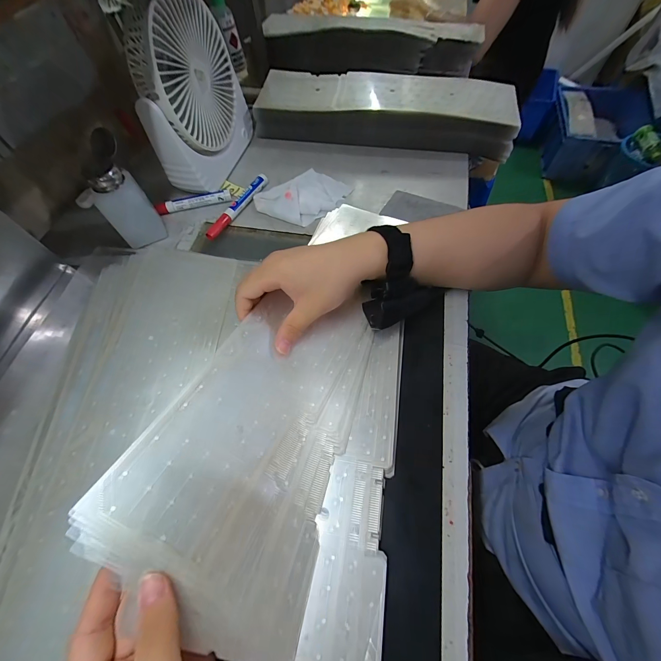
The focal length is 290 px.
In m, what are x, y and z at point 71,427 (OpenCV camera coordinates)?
(-0.247, 0.093, 0.274)

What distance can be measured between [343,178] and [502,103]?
0.909 ft

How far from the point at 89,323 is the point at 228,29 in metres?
0.715

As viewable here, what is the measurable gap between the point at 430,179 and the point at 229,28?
583 millimetres

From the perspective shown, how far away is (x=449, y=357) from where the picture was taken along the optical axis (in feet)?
1.042

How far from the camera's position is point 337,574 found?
0.730 ft

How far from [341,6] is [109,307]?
1.228 metres

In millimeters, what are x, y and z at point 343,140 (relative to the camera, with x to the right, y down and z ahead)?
(24, -340, 515)

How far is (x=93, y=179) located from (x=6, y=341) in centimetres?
21.9

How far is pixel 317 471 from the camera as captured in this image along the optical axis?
253 mm

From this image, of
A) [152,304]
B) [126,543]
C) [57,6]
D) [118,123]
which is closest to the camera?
[126,543]

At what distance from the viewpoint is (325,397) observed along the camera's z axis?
28.0cm

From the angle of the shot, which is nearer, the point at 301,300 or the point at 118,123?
the point at 301,300

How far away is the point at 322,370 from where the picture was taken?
0.960 ft

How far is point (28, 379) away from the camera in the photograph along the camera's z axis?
31.2 centimetres

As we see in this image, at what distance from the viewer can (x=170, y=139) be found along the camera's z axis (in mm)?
377

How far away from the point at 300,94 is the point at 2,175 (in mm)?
468

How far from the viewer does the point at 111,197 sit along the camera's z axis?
357 millimetres

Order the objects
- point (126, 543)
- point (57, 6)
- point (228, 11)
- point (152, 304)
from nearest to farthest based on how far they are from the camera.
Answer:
point (126, 543) → point (57, 6) → point (152, 304) → point (228, 11)

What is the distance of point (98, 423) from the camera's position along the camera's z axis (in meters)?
0.275

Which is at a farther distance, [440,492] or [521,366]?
[521,366]

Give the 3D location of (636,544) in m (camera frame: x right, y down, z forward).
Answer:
(0.218, 0.153, 0.205)

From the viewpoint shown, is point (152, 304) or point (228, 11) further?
point (228, 11)
